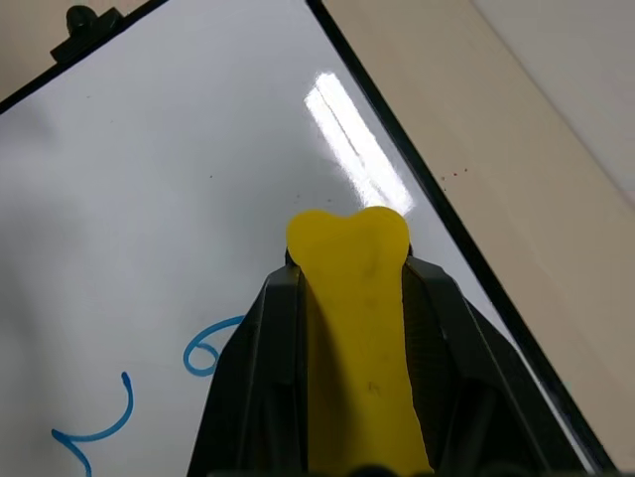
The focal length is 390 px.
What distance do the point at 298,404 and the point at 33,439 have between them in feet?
0.400

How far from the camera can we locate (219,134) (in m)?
0.138

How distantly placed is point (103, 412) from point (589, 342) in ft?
0.506

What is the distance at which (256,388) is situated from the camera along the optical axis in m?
0.061

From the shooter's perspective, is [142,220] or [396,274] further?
[142,220]

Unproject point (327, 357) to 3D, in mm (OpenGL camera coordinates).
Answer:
(3, -27, -90)

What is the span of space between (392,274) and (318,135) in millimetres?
61

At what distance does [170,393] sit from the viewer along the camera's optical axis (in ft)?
0.411

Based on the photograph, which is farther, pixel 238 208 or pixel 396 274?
pixel 238 208

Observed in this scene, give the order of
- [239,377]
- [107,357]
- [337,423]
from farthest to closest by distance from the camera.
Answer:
[107,357] → [337,423] → [239,377]

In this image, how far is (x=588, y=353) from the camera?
0.374 feet

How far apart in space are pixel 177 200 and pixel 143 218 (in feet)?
0.046

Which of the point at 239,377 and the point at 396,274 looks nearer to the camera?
the point at 239,377

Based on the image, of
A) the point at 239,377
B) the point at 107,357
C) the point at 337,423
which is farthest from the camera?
the point at 107,357

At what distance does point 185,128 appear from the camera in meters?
0.141

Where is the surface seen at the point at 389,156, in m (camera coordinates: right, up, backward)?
(0.025, 0.026, -0.127)

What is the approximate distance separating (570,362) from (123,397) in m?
0.139

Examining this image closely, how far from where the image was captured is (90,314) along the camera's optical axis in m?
0.135

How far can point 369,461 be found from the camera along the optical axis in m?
0.087

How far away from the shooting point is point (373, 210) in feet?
0.313

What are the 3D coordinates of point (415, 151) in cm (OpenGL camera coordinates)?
(3.3, 2.8, -12.8)

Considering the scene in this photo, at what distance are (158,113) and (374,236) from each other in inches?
3.91

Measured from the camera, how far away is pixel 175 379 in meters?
0.126
